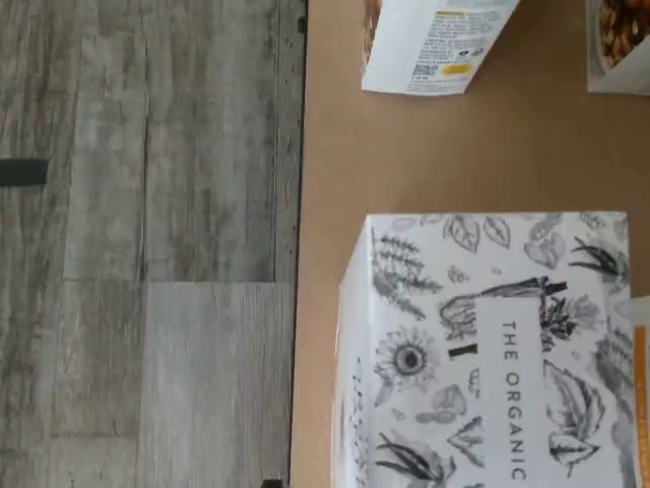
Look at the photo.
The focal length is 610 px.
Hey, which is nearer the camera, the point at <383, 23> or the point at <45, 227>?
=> the point at <383, 23>
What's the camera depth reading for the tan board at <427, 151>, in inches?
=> 13.5 inches
